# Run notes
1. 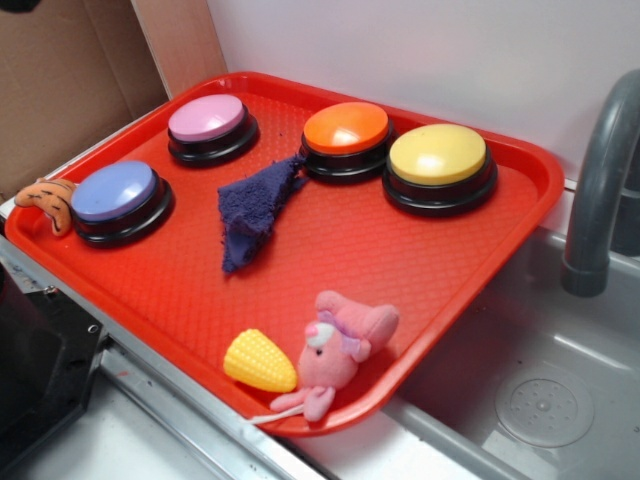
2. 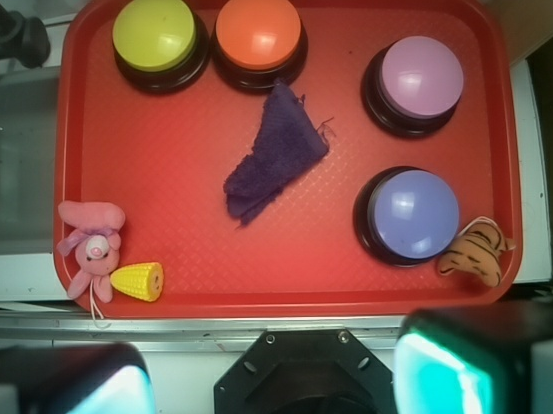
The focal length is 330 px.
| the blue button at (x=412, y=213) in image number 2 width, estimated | 7.6 centimetres. |
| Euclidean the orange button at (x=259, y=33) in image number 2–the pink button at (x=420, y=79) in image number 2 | 13.8 centimetres. |
